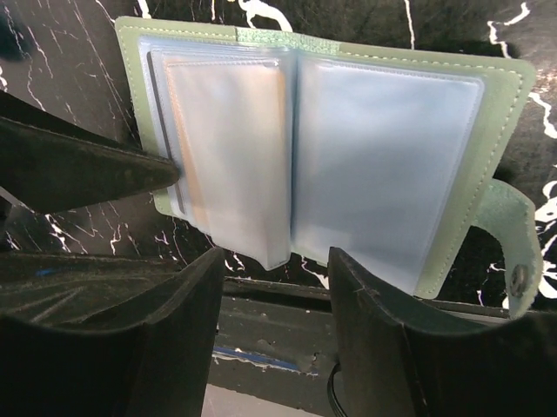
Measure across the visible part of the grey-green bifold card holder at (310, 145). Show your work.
Physical size ≈ 16.6 cm
Edges: (142, 143), (511, 187)
Apparent size = √((511 − 142)² + (187 − 143)²) = 372 px
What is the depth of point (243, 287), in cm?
22.9
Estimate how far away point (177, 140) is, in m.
0.160
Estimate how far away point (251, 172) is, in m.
0.148
